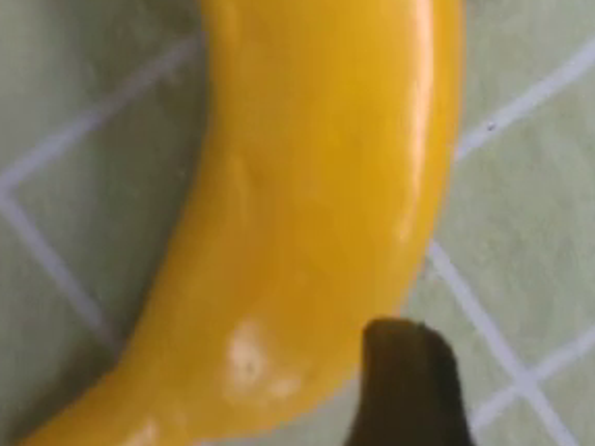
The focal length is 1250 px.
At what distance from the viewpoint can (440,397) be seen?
99mm

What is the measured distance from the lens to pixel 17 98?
0.170m

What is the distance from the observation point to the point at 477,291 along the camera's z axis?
194 mm

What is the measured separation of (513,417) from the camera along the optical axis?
0.656 feet

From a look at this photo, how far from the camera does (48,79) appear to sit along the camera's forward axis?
0.171m

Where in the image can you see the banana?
(312, 42)

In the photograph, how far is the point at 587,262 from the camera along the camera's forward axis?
19.8cm
